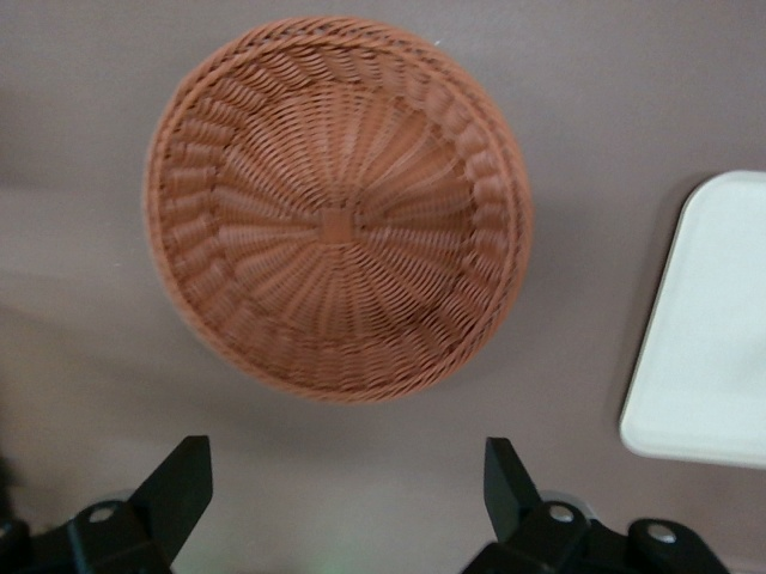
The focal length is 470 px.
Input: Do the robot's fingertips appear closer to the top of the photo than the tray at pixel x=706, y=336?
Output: no
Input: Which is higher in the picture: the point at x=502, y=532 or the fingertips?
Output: the fingertips
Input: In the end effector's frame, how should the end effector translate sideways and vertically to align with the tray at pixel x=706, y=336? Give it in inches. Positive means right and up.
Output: [11.7, -1.1]
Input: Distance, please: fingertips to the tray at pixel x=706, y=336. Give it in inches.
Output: 15.1
